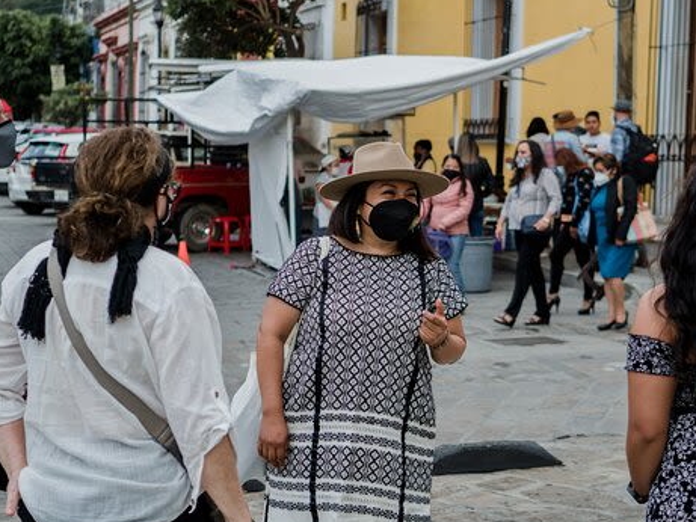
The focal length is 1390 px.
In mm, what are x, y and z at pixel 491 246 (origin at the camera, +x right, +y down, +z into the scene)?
(1532, -153, 14846)

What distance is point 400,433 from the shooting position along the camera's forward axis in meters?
3.90

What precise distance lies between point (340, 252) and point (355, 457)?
1.98ft

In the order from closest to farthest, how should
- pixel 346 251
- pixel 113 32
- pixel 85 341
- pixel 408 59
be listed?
pixel 85 341, pixel 346 251, pixel 408 59, pixel 113 32

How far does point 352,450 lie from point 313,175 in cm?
1587

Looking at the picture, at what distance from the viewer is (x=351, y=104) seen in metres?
15.2

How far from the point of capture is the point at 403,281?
403 cm

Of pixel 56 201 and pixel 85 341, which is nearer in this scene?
pixel 85 341

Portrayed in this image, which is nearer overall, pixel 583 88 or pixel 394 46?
pixel 583 88

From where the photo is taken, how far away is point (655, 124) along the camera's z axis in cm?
1565

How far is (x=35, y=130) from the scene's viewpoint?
40.6m

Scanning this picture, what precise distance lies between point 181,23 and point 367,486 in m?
22.2

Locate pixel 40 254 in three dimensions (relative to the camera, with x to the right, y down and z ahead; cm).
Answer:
(-69, -2, 315)

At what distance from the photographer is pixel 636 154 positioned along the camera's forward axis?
13.4 metres

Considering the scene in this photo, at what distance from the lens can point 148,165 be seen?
3072mm

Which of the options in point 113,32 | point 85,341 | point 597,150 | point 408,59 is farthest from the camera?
point 113,32

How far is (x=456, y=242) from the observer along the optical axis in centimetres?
1430

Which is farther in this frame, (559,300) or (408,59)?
(408,59)

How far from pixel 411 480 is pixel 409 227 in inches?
28.9

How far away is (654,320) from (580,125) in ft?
46.1

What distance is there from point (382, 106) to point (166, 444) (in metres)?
12.4

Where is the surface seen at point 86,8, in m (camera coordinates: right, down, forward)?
(-13.77, -13.35, 74.33)

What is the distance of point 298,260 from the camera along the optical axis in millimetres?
4040
